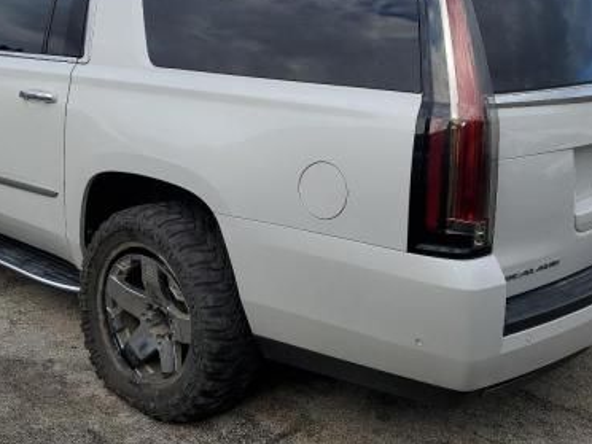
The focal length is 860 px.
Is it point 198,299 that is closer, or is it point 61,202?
point 198,299

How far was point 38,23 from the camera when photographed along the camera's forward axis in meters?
3.69

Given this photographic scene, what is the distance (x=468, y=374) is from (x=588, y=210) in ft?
2.39

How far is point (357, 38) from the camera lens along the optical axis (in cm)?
260

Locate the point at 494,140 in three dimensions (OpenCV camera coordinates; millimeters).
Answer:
(552, -228, 2420)

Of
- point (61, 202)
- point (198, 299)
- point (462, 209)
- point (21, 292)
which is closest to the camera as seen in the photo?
point (462, 209)

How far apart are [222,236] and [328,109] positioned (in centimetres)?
68

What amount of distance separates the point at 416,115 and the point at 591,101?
685 millimetres

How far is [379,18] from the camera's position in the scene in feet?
8.38

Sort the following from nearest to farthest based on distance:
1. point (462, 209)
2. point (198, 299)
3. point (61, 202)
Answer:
point (462, 209) < point (198, 299) < point (61, 202)

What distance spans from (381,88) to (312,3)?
0.41m

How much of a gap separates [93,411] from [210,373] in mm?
604

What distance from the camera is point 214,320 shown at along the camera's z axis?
297 centimetres

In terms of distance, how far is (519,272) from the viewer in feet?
8.64

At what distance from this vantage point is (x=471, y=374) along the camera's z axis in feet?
8.31

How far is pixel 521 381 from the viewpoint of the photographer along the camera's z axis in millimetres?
2717

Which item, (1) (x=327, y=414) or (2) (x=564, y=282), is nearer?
(2) (x=564, y=282)

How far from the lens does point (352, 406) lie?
3422 millimetres

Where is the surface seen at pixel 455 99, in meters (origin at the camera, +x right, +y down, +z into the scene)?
(0.44, -0.34, 2.40)

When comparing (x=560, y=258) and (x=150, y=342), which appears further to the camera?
(x=150, y=342)

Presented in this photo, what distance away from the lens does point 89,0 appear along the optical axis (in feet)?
11.3

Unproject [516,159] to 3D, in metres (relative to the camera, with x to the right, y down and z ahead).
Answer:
(0.63, -0.18, 2.50)

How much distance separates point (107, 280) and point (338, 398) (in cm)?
103
